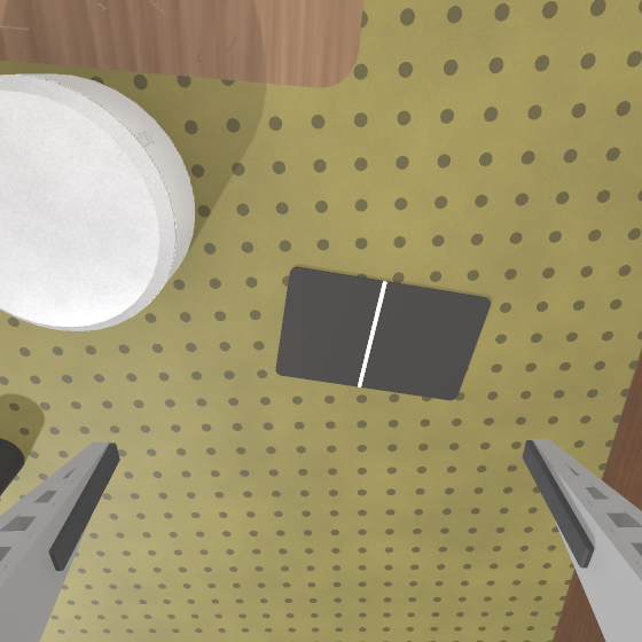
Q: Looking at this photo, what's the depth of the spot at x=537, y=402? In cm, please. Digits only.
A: 22.9
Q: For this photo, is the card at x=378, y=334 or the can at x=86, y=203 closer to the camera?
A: can
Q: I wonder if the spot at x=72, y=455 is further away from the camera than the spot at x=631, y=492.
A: No.
